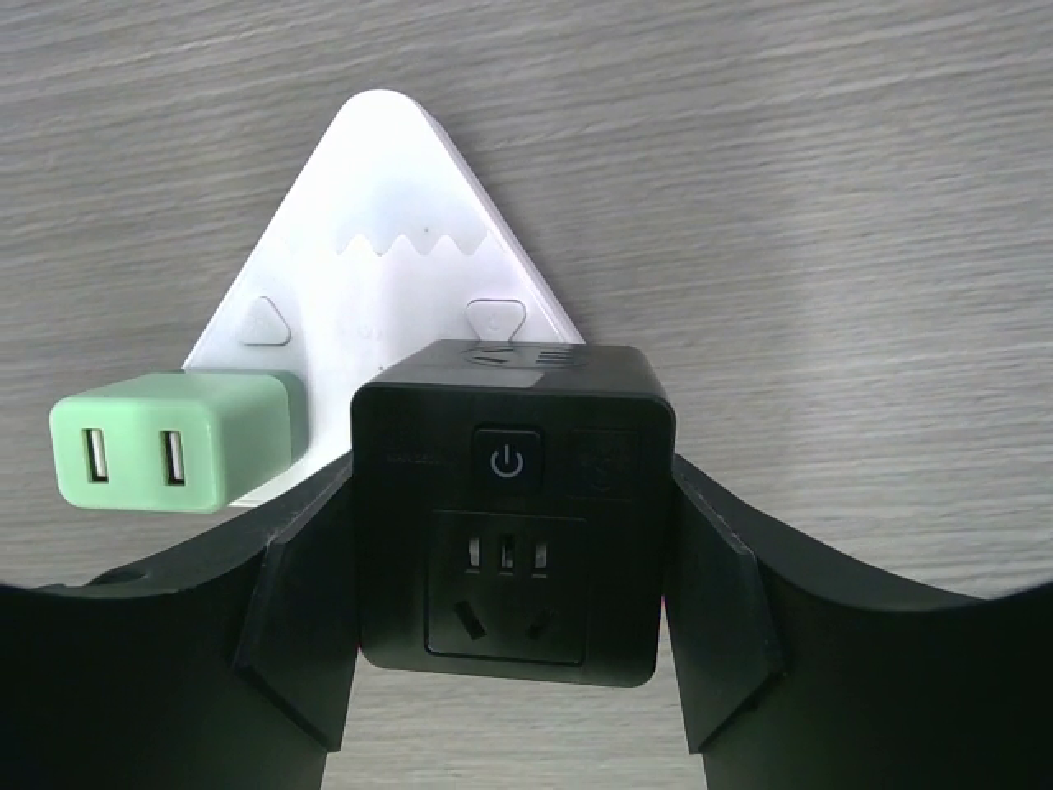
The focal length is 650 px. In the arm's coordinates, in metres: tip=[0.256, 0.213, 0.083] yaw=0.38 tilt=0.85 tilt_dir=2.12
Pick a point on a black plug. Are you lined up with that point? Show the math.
Black plug: pixel (514, 502)
Where the gripper would land if lowered vertically: (516, 472)
Error right in the picture ≈ 0.006 m
Error up in the picture ≈ 0.000 m
Picture right, in the arm's axes = (cos(yaw), sin(yaw)) = (cos(0.38), sin(0.38)) = (0.929, 0.371)
Picture up, in the arm's axes = (-sin(yaw), cos(yaw)) = (-0.371, 0.929)
Move = error right * picture right + error up * picture up = 0.006 * (0.929, 0.371) + 0.000 * (-0.371, 0.929) = (0.006, 0.002) m
Goal = tip + move = (0.256, 0.213) + (0.006, 0.002) = (0.262, 0.215) m
Length of the move = sqrt(0.006^2 + 0.002^2) = 0.006 m
Lined up (within 0.02 m)? 0.006 < 0.02, so yes
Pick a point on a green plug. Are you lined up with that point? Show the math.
Green plug: pixel (173, 443)
Where the gripper would land if lowered vertically: (516, 472)
Error right in the picture ≈ -0.080 m
Error up in the picture ≈ 0.005 m
Picture right, in the arm's axes = (cos(yaw), sin(yaw)) = (cos(0.38), sin(0.38)) = (0.929, 0.371)
Picture up, in the arm's axes = (-sin(yaw), cos(yaw)) = (-0.371, 0.929)
Move = error right * picture right + error up * picture up = -0.080 * (0.929, 0.371) + 0.005 * (-0.371, 0.929) = (-0.076, -0.025) m
Goal = tip + move = (0.256, 0.213) + (-0.076, -0.025) = (0.180, 0.188) m
Length of the move = sqrt((-0.076)^2 + (-0.025)^2) = 0.080 m
Lined up (within 0.02 m)? 0.080 >= 0.02, so no
